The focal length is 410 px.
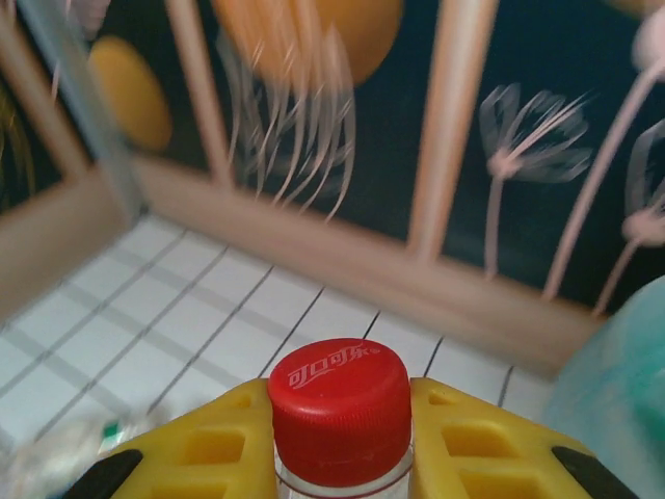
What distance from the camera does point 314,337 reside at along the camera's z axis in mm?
610

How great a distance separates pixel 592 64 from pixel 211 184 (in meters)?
0.568

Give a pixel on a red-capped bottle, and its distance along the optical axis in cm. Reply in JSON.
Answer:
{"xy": [338, 400], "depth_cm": 7.5}

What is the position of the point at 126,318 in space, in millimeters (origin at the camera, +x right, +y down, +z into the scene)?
(-324, 102, 642)

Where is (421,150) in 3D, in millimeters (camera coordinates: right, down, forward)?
(102, -118, 467)

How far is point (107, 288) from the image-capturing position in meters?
0.687

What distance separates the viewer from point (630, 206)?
15.47 inches

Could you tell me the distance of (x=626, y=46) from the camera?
319 millimetres

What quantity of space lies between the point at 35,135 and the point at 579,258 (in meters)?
0.809

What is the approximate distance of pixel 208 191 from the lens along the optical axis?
2.393ft

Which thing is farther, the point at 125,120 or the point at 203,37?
the point at 125,120

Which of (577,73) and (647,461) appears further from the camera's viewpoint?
(577,73)

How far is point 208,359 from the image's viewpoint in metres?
0.589

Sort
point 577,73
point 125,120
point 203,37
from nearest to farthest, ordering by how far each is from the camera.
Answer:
point 577,73 < point 203,37 < point 125,120

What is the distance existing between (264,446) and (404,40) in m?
0.419

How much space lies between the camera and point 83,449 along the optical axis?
46.3 centimetres

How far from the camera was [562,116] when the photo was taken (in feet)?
1.223

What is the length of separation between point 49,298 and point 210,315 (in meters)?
0.282
